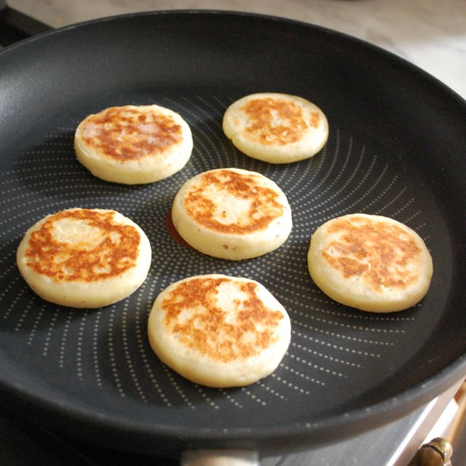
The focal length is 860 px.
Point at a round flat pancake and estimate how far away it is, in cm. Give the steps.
Position in the image: (219, 330)
Endpoints: (149, 320), (289, 340)
Size in the image = sqrt((289 - 149)^2 + (340 - 320)^2) = 141 px
Actual size ≈ 6.4 cm
Distance from the camera = focal length * actual size / size in the image = 860 * 6.4 / 141 = 39.0 cm
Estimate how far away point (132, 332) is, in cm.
40.1
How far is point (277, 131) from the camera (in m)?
0.488
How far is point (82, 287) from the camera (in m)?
0.401
